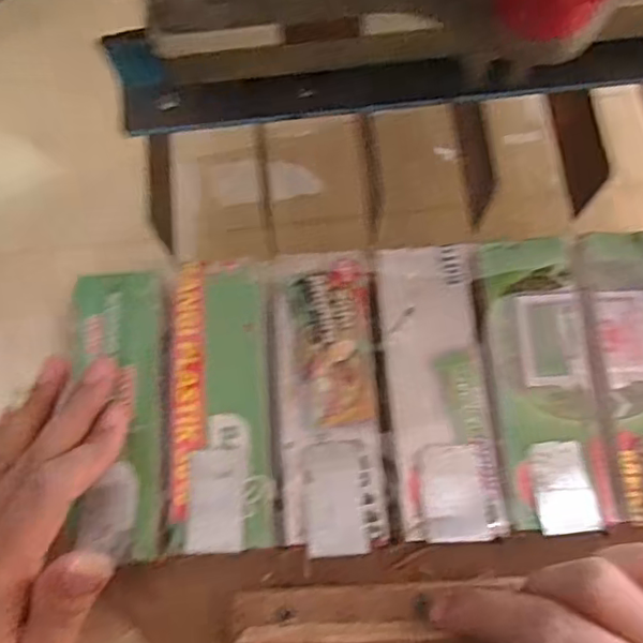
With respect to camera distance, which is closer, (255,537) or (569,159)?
(255,537)

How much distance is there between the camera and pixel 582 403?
0.976 ft

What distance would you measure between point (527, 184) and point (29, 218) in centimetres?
29.6

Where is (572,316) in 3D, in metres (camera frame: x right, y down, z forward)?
(0.119, -0.002, 0.309)

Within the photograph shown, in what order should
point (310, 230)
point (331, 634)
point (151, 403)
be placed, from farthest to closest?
point (310, 230), point (151, 403), point (331, 634)

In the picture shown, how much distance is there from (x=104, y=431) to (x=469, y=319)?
17.9 cm

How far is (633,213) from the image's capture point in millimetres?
365

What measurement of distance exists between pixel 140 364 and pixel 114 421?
0.098 feet

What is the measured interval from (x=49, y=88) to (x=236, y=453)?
27.7cm

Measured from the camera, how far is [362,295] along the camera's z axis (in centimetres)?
31.5

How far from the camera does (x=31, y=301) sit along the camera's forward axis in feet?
1.208

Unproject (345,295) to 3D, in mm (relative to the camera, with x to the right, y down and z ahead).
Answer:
(12, -13, 314)

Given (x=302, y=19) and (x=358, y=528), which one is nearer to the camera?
(x=302, y=19)

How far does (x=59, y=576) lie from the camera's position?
240 mm

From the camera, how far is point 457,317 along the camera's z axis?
31.1 cm

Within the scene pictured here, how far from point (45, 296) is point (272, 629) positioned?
0.744 ft

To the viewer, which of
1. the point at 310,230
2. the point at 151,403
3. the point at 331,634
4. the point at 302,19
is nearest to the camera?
the point at 302,19

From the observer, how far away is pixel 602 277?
1.032ft

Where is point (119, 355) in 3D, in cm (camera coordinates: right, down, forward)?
(-9.7, 1.6, 30.7)

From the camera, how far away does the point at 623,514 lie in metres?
0.279

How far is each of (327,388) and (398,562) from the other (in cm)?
8.6

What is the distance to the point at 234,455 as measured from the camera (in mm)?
292

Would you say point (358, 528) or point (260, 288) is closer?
point (358, 528)
